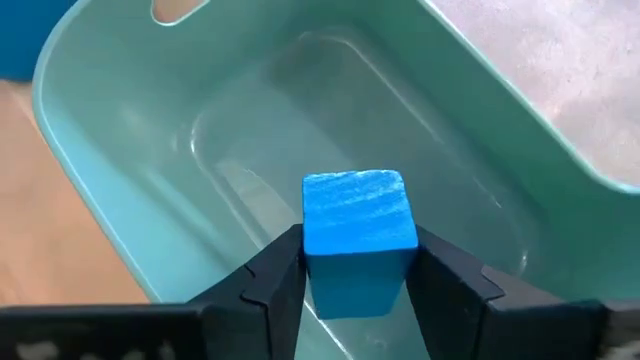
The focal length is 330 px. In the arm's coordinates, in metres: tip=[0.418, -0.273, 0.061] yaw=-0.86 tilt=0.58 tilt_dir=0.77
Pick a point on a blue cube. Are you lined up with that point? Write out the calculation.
Blue cube: at (359, 235)
Where the gripper would land: (356, 236)
Gap right in the image ≈ -0.001 m
Gap up in the image ≈ -0.001 m
Image right, in the arm's axes = (cos(yaw), sin(yaw)) = (cos(-0.86), sin(-0.86)) = (0.652, -0.758)
Image up, in the arm's axes = (-sin(yaw), cos(yaw)) = (0.758, 0.652)
Move = gap right × image right + gap up × image up = -0.001 × (0.652, -0.758) + (-0.001) × (0.758, 0.652) = (-0.001, 0.000) m
New position = tip + move = (0.418, -0.273) + (-0.001, 0.000) = (0.417, -0.273) m
Distance to move = √((-0.001)² + 0.000²) = 0.001 m
Lined up (within 0.02 m)? 0.001 < 0.02, so yes
